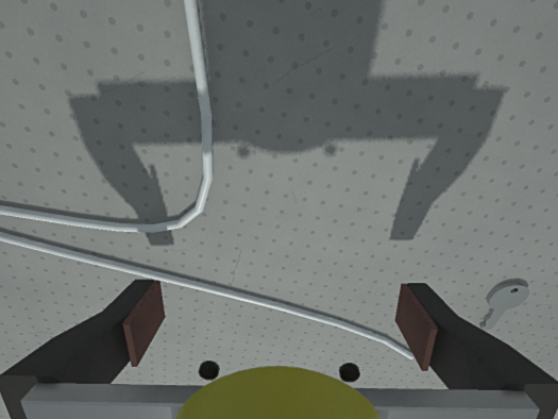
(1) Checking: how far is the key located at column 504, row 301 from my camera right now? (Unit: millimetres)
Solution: The range from the camera to the key located at column 504, row 301 is 168 millimetres.
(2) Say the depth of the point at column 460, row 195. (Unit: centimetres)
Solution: The estimated depth of the point at column 460, row 195 from the camera is 13.2 centimetres.
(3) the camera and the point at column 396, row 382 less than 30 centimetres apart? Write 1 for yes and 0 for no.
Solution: 1
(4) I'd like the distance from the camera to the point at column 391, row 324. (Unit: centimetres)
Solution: Looking through the camera, the point at column 391, row 324 is about 18.4 centimetres away.
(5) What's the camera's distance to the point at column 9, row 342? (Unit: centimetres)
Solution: In camera coordinates, the point at column 9, row 342 has a depth of 18.8 centimetres.
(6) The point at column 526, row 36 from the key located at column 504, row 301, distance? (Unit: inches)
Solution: The vector from the point at column 526, row 36 to the key located at column 504, row 301 has a length of 5.6 inches.
